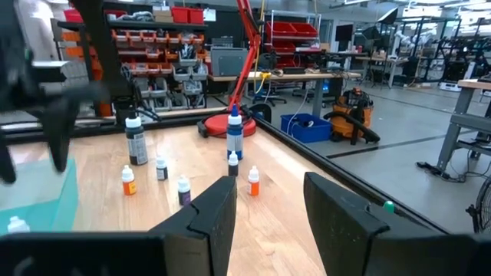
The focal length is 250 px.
Prompt: Distance the end effector must still advance to come level with the orange-bodied bottle @ (x=253, y=188) in centimetres?
Response: 25.9 centimeters

Prompt: Please tell me how far I should go up or down in the gripper frame to center on the orange-bodied bottle @ (x=253, y=188). I need it in centimetres.
Response: down 16.4 centimeters

